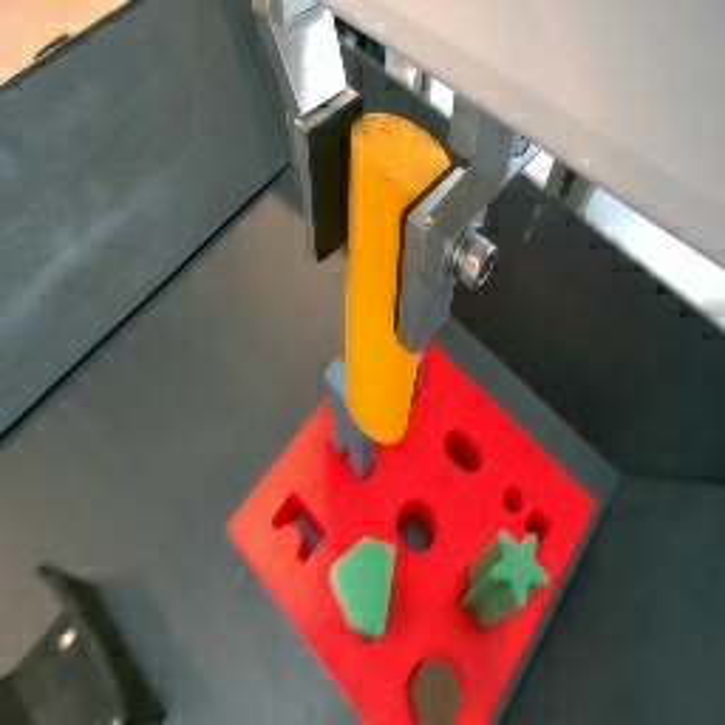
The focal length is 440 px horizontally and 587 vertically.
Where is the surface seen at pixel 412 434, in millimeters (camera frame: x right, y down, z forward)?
(54, 50, 412)

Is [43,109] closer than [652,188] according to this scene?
No

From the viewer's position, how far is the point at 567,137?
0.07 metres

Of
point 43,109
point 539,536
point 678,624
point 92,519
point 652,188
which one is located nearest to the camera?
point 652,188

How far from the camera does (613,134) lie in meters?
0.06

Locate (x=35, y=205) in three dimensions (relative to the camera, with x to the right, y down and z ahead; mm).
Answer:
(-341, -126, 468)

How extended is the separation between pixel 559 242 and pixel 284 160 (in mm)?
371

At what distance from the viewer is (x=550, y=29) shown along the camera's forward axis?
63mm

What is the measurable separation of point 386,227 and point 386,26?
0.05 m

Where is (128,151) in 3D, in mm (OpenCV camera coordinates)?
(-263, -184, 510)

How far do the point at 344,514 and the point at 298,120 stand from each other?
297 mm

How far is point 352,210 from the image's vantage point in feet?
0.47

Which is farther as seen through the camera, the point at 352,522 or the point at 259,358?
the point at 259,358

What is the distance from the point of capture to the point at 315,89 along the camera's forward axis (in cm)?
13.1

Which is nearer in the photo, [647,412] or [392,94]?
[647,412]

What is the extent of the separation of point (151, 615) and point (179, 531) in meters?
0.06

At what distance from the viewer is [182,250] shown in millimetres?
544

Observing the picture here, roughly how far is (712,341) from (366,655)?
32.5 cm

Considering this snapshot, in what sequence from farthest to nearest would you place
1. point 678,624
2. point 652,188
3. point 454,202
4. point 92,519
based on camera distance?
1. point 92,519
2. point 678,624
3. point 454,202
4. point 652,188

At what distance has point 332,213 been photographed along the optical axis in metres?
0.15

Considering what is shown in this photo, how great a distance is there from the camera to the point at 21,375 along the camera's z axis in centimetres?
46.7

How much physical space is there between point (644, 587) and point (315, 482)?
0.28 metres

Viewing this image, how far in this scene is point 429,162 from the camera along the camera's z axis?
12.9cm
